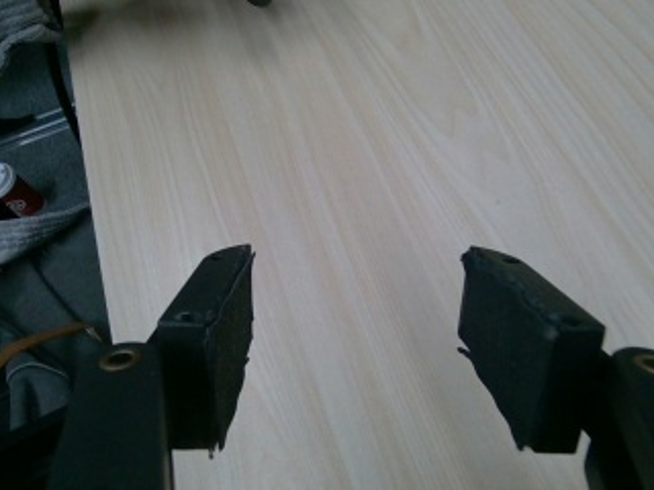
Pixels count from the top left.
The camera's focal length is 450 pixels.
**Depth to the surface at <608, 405>, please.**
2.7 inches from the camera.

**camera to the surface at <27, 154> distance pls**
About 44.8 inches from the camera.

**Point to the small red-and-white container.**
<9, 188>

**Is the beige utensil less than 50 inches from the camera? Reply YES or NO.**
I can't see the beige utensil here.

